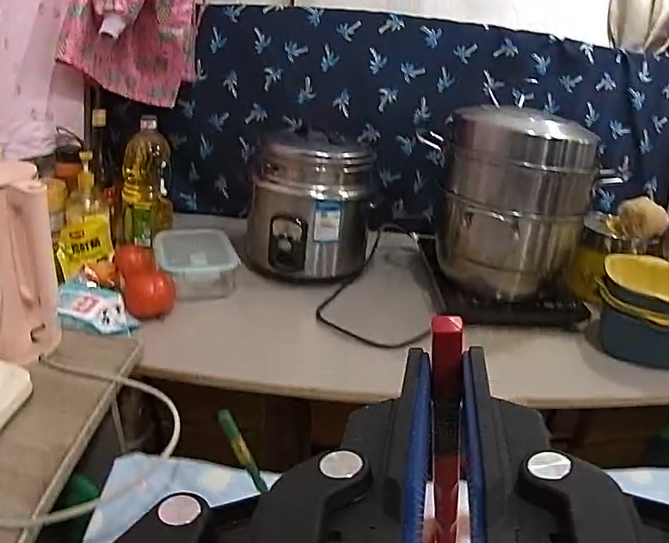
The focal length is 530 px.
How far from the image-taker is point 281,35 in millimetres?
1085

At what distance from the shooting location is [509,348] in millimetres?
844

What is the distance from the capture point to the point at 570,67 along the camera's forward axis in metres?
1.058

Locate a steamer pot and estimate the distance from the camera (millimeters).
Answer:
(518, 200), 818 millimeters

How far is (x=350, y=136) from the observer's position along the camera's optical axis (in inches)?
46.13

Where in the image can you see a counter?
(307, 338)

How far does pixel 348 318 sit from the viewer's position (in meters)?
0.905

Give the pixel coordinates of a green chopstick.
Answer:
(239, 440)

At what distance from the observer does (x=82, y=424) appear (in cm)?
54.8

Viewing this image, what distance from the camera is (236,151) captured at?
122.0cm

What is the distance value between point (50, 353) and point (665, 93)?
1343 millimetres

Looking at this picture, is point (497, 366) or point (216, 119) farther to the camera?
point (216, 119)

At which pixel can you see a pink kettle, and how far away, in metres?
(7, 259), 0.567 metres

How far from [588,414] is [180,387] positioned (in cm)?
72.6

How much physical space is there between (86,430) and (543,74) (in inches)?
43.93

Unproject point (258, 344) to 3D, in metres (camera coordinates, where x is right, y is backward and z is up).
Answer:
(-0.119, -0.805, -0.111)

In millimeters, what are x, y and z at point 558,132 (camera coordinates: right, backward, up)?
(355, -773, 223)

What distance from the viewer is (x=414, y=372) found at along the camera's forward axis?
111 millimetres

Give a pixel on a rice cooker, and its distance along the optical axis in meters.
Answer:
(311,216), 0.938 meters

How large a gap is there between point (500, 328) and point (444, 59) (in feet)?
1.964

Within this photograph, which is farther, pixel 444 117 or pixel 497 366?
pixel 444 117

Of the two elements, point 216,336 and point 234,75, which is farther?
point 234,75

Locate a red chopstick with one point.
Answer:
[446,526]
